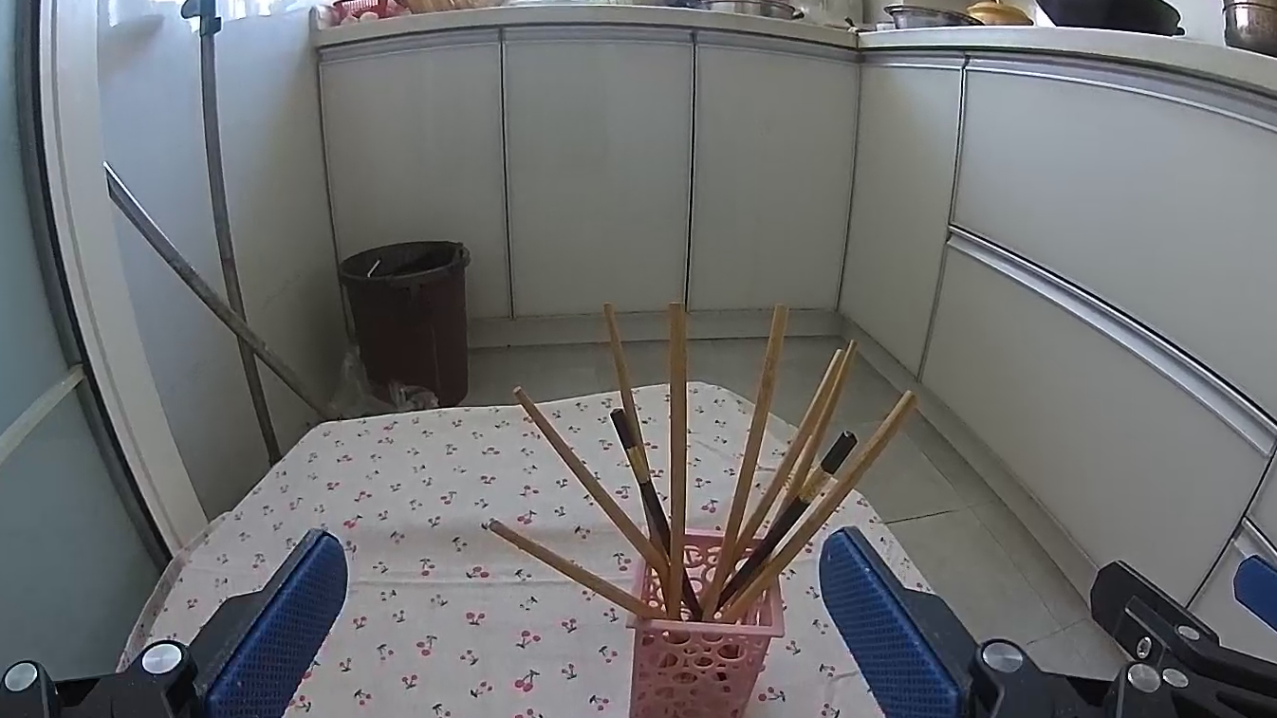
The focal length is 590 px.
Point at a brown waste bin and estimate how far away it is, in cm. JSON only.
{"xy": [404, 291], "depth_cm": 99.6}
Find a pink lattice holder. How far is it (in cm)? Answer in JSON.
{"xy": [694, 672], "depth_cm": 28.0}
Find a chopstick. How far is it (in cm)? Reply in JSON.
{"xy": [573, 569], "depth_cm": 22.2}
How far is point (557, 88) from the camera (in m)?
1.119
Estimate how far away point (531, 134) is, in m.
1.158
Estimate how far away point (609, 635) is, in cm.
37.6
